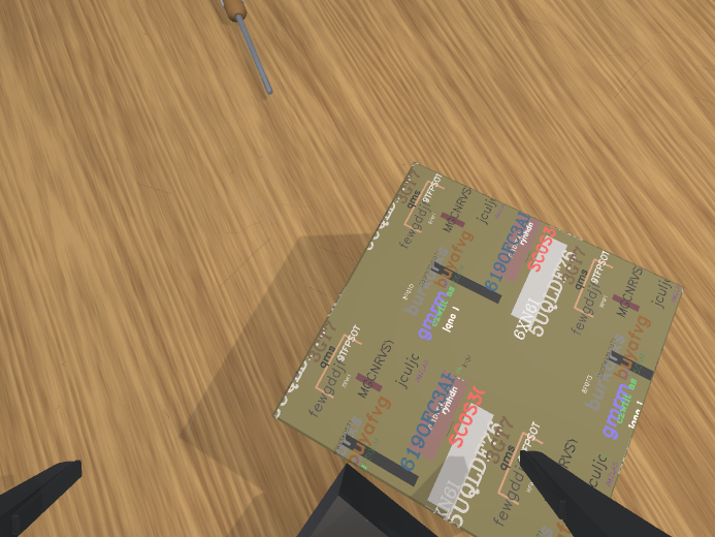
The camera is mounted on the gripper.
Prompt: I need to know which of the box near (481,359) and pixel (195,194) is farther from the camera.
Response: pixel (195,194)

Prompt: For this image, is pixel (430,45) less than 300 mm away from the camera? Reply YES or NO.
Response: YES

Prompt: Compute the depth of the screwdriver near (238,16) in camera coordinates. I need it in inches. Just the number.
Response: 9.6

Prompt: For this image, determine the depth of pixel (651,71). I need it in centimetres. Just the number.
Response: 23.7

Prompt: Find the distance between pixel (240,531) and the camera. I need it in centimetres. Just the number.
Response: 18.3

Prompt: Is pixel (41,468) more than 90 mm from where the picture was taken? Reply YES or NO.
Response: YES

